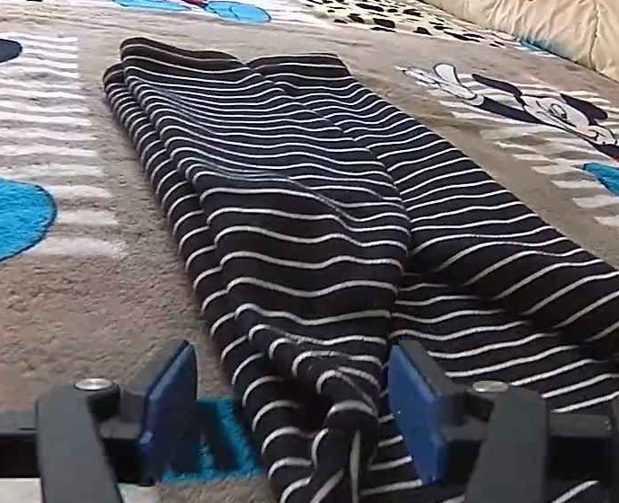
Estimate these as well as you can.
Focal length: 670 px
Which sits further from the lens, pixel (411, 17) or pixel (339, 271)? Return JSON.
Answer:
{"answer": "pixel (411, 17)"}
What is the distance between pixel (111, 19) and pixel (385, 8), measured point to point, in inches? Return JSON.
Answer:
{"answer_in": 20.8}
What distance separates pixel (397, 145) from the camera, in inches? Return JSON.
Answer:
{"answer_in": 15.0}
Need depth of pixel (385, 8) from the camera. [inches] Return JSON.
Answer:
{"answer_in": 39.3}
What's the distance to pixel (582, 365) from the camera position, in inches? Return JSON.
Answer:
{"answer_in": 9.9}
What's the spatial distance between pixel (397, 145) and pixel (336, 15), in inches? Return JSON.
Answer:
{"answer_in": 19.3}
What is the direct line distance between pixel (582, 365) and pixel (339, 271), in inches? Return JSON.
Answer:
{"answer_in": 4.2}
